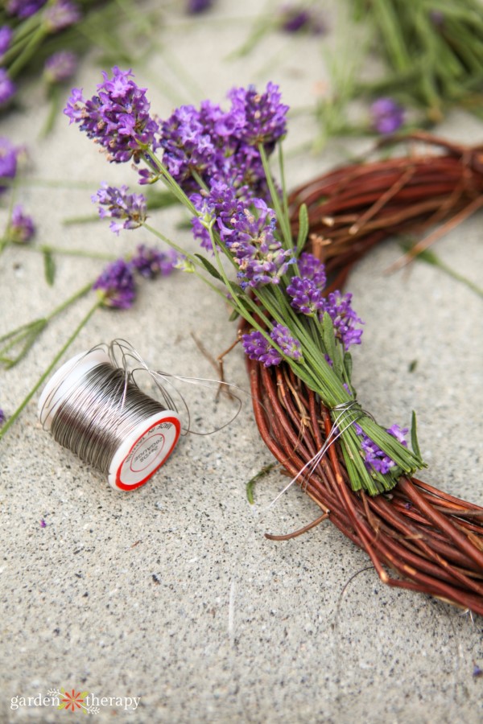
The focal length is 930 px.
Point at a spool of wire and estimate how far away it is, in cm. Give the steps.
Position in the image: (108, 417)
Opposite edges: (59, 369), (158, 467)
Size in the image = √((158 - 59)² + (467 - 369)²) = 139 px
True size ≈ 4.5 cm
Depth = focal length · true size / size in the image = 930 · 4.5 / 139 = 30.1 cm
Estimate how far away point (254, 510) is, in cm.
30.9
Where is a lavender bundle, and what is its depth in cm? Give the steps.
Position in the image: (248, 247)
Opposite edges: (116, 67), (399, 475)
Size in the image = √((399 - 116)² + (475 - 67)²) = 497 px
True size ≈ 15.9 cm
Depth = focal length · true size / size in the image = 930 · 15.9 / 497 = 29.8 cm
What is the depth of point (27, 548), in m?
0.298
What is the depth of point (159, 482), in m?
0.313
